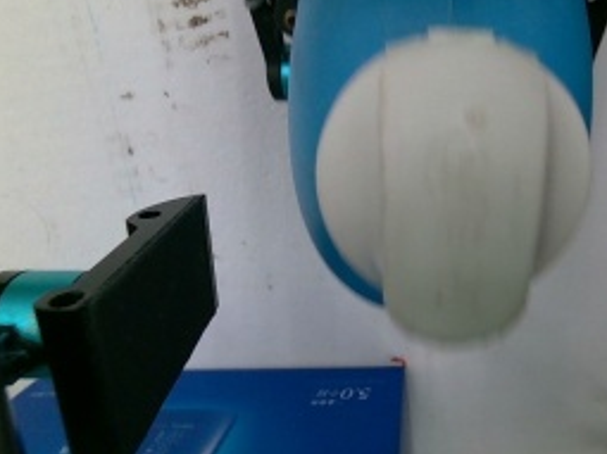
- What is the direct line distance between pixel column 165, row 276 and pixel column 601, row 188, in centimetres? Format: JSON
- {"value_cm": 25.6}
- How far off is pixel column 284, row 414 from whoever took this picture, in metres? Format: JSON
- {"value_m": 0.291}
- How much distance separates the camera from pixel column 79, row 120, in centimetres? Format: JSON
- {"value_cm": 31.8}
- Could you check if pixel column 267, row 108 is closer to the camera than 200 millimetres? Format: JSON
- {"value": false}
